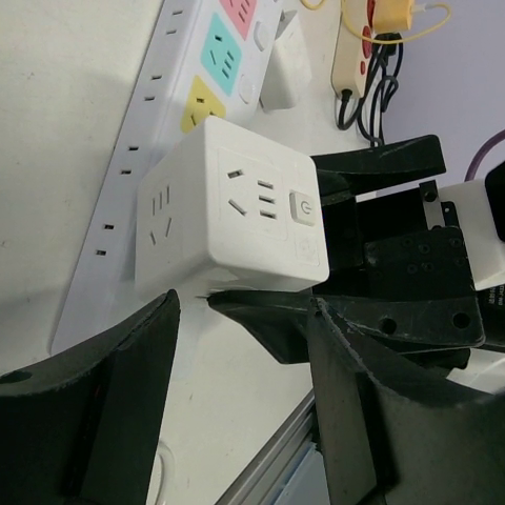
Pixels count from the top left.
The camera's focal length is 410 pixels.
[request] Of the statements the white power strip @ [207, 57] is nearer or the small white adapter @ [230, 220] is nearer, regarding closeness to the lens, which one is an error?
[reply] the white power strip is nearer
[request] Cropping in from just one edge, from which edge, bottom or top, would the small white adapter @ [230, 220] survive longer than the white power strip @ [207, 57]?
[reply] top
[request] Taking image rows numbered from the bottom, is the row of the small white adapter @ [230, 220] minus the row of the white power strip @ [207, 57] negative or positive?
[reply] negative
[request] If you set aside whichever of the white power strip @ [207, 57] and the small white adapter @ [230, 220] is farther from the camera, is the white power strip @ [207, 57] what remains?
[reply] no
